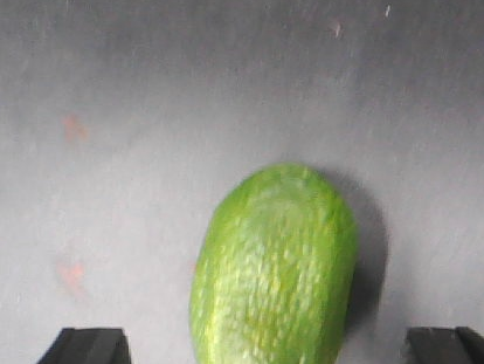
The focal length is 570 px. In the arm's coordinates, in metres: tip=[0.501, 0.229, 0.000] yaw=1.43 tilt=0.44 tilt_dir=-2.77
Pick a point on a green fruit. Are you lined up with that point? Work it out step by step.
Green fruit: pixel (276, 265)
Spot straight below the gripper: (295, 321)
Error right in the image ≈ -0.005 m
Error up in the image ≈ 0.016 m
Image right, in the arm's axes = (cos(yaw), sin(yaw)) = (cos(1.43), sin(1.43)) = (0.140, 0.990)
Image up, in the arm's axes = (-sin(yaw), cos(yaw)) = (-0.990, 0.140)
Move = error right × image right + error up × image up = -0.005 × (0.140, 0.990) + 0.016 × (-0.990, 0.140) = (-0.017, -0.003) m
Goal = tip + move = (0.501, 0.229) + (-0.017, -0.003) = (0.484, 0.226) m
Distance to move = √((-0.017)² + (-0.003)²) = 0.017 m
Lined up (within 0.02 m)? 0.017 < 0.02, so yes
